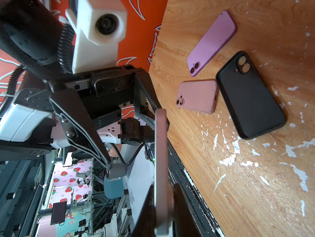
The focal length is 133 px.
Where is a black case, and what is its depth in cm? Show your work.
Pixel: (249, 96)
Edge pixels: (231, 58), (265, 133)
Size in pixels = √((265 - 231)² + (133 - 58)²) = 82 px
True size ≈ 15.4 cm
Distance = focal length · true size / size in pixels = 133 · 15.4 / 82 = 25.0 cm
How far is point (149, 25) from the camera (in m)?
0.633
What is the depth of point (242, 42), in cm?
26.7
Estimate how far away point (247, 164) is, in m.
0.236
